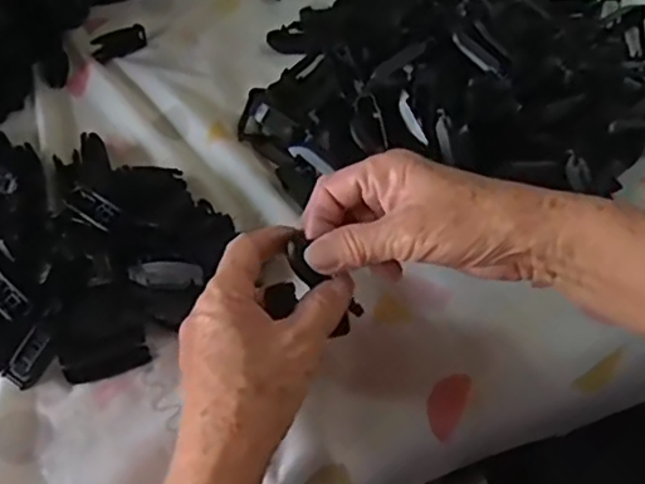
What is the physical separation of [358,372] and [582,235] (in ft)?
0.49

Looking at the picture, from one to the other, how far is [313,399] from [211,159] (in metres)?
0.21

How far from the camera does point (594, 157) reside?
18.53 inches

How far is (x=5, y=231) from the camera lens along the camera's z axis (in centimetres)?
43.3

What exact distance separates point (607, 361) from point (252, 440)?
24.3 centimetres

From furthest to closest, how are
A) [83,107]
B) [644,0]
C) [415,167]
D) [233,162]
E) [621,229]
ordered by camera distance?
1. [644,0]
2. [83,107]
3. [233,162]
4. [415,167]
5. [621,229]

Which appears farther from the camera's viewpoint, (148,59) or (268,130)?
(148,59)

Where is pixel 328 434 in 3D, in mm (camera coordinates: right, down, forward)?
(3, 106, 389)

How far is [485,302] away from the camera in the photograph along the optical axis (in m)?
0.43

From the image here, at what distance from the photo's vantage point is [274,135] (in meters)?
0.53

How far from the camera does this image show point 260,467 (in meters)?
0.30

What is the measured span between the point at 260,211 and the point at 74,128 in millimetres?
172

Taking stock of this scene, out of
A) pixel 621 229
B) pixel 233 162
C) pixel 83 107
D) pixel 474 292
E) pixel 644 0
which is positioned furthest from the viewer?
pixel 644 0

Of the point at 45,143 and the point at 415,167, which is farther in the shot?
the point at 45,143

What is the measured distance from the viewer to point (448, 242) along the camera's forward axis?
34.8cm

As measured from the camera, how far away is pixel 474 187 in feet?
1.15

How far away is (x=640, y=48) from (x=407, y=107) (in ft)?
0.76

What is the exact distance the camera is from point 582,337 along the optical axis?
43.1cm

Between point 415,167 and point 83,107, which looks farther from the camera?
point 83,107

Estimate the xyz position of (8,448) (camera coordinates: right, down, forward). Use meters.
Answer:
(-0.171, 0.112, 0.380)

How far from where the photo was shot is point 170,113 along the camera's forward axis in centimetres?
54.6

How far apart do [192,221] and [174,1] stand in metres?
0.29

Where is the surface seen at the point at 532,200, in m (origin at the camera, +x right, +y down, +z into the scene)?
(0.101, -0.020, 0.344)
